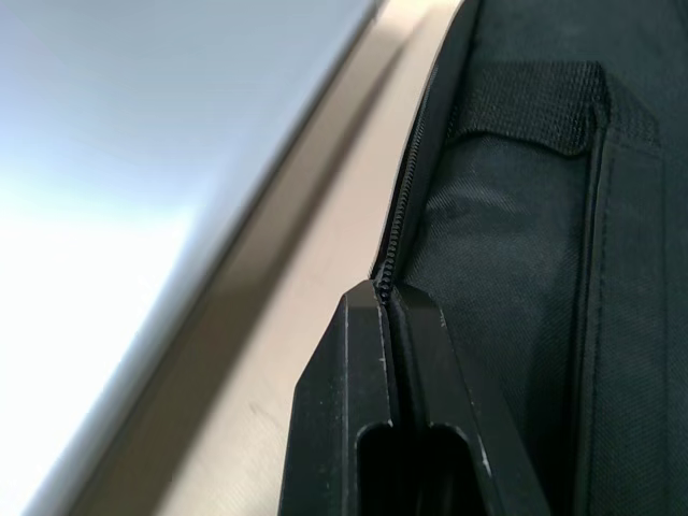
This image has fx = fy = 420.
the surface at (x=459, y=212) vs the surface at (x=359, y=369) closest	The surface at (x=359, y=369)
the surface at (x=147, y=256) distance from viewpoint	105 mm
distance from the surface at (x=647, y=411) to the surface at (x=540, y=316)	27 mm
farther one between the surface at (x=647, y=411) and the surface at (x=469, y=139)	The surface at (x=469, y=139)
estimated depth of the surface at (x=635, y=286)	100 mm
the surface at (x=540, y=316) camera depth	99 mm
